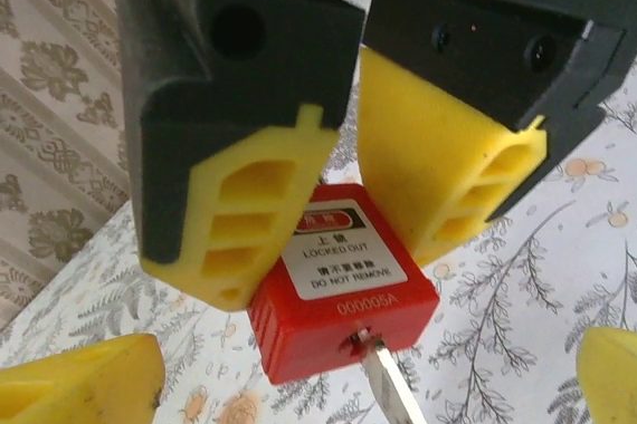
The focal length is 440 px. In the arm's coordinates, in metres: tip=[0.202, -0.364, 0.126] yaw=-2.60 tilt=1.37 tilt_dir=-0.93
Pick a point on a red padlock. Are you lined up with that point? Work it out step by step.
Red padlock: at (341, 299)
Where the gripper would land if lowered straight down: (369, 352)
Offset right in the picture ≈ 0.001 m
Offset up in the picture ≈ 0.004 m
Picture right, in the arm's axes = (cos(yaw), sin(yaw)) = (cos(-2.60), sin(-2.60)) = (-0.857, -0.516)
Picture up, in the arm's axes = (-sin(yaw), cos(yaw)) = (0.516, -0.857)
Move = offset right × picture right + offset up × picture up = 0.001 × (-0.857, -0.516) + 0.004 × (0.516, -0.857) = (0.001, -0.004) m
New position = tip + move = (0.202, -0.364) + (0.001, -0.004) = (0.203, -0.368) m
Distance to move = √(0.001² + (-0.004)²) = 0.004 m
Lined up (within 0.02 m)? 0.004 < 0.02, so yes
